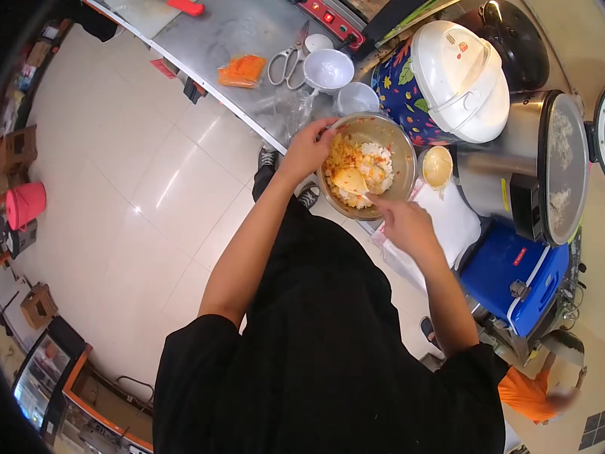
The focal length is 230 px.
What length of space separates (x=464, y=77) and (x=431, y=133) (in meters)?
0.132

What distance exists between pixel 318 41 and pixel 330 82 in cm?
13.4

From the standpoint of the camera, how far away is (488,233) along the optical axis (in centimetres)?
59.1

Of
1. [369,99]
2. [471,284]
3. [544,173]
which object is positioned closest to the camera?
[544,173]

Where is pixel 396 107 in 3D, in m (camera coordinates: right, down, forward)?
(0.180, -0.239, 0.391)

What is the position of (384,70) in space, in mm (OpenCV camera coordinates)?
(154, -317, 369)

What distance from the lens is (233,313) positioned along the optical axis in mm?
321

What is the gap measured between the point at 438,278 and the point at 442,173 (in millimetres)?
322

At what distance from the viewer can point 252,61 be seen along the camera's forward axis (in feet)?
1.292

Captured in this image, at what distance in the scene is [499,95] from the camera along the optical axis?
26.4cm

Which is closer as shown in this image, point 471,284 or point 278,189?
point 278,189

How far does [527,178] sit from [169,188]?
419.2cm

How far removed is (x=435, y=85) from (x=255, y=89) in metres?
0.341

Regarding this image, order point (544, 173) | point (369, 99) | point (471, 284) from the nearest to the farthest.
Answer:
1. point (544, 173)
2. point (369, 99)
3. point (471, 284)

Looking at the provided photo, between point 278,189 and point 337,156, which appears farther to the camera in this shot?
point 337,156

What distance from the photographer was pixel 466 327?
306 millimetres

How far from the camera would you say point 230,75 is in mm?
388

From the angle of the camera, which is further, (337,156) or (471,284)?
(471,284)

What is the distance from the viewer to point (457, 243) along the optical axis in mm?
586

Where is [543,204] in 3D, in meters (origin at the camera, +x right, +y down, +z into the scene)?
(0.449, -0.045, 0.257)

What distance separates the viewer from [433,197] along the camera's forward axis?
0.530 metres

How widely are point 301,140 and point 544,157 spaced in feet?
1.478

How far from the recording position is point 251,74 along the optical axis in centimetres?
40.0
